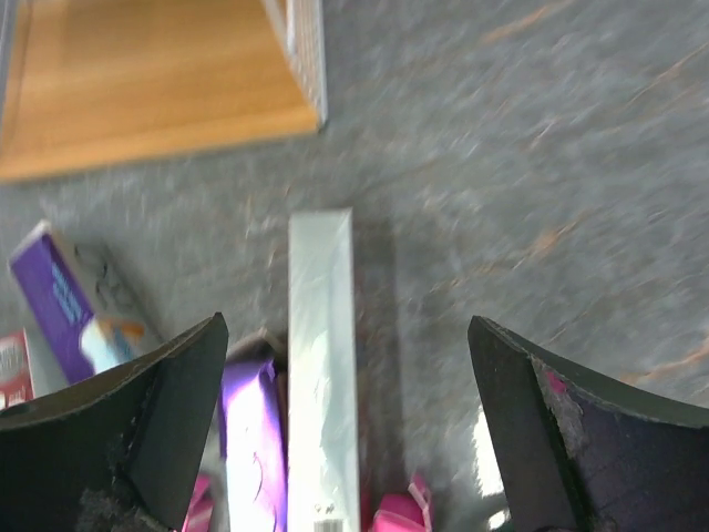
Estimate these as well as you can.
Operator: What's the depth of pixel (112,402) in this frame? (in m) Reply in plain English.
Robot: 0.08 metres, roughly.
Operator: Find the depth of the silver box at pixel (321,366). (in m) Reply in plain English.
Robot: The depth is 0.24 metres.
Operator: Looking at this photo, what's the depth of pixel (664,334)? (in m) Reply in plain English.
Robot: Roughly 0.27 metres.
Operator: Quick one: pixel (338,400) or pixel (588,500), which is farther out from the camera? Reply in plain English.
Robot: Pixel (338,400) is farther.
